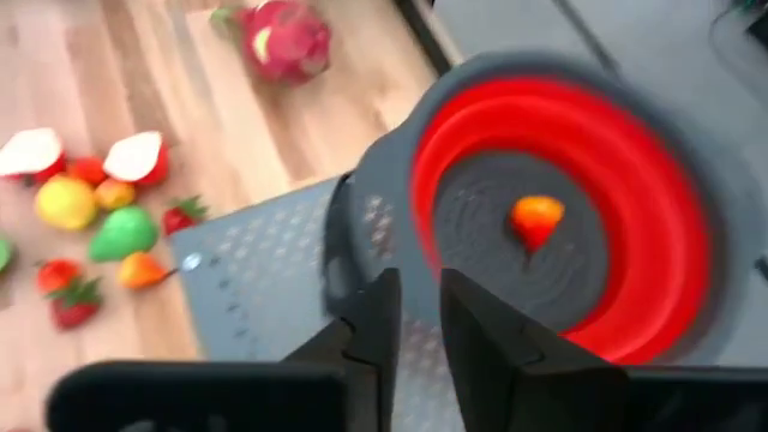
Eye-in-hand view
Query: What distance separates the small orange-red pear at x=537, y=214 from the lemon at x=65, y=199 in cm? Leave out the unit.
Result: 39.6
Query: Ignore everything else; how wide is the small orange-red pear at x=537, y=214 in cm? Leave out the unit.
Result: 3.2
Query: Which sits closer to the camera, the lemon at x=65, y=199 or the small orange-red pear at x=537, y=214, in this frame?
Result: small orange-red pear
